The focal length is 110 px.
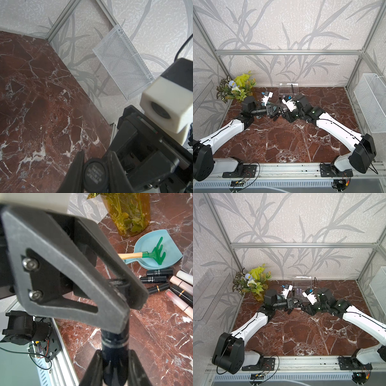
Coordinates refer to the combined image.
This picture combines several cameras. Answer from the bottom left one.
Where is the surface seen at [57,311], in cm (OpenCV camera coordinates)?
(-2.6, 1.4, 8.1)

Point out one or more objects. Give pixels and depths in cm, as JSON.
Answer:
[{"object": "amber plant vase", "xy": [127, 213], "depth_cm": 39.6}, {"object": "blue dustpan", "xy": [148, 240], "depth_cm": 38.3}, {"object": "green rake", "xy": [156, 253], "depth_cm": 34.0}]

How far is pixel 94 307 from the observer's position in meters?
0.07

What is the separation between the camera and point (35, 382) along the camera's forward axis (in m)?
0.43

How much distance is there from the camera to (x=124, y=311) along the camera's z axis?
5.4cm

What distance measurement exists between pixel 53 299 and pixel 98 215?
0.65 meters

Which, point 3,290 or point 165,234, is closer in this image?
point 3,290

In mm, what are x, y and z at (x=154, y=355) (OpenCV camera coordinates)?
(146, 157, 261)

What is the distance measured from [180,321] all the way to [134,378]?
0.898 ft

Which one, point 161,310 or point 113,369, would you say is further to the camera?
point 161,310

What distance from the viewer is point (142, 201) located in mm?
368

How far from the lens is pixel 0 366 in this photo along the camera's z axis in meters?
0.56

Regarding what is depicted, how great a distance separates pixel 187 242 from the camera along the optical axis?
31.0cm

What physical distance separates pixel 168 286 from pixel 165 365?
0.19 m

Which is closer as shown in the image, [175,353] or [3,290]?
[3,290]

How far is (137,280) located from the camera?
0.07 meters

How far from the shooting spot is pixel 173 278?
281 mm

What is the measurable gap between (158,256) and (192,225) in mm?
148
